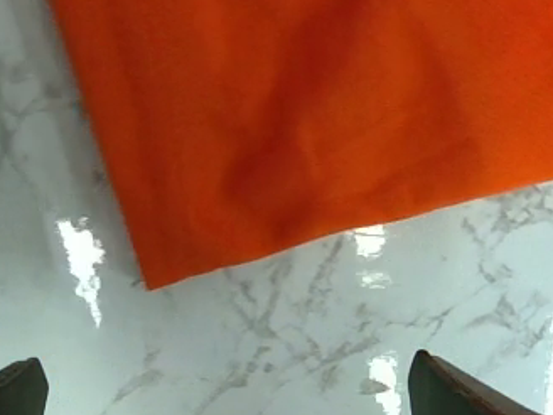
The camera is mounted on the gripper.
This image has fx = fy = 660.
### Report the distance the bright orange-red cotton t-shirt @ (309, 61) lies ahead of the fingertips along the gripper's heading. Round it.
6 cm

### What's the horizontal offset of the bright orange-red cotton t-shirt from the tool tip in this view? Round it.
2 cm to the right

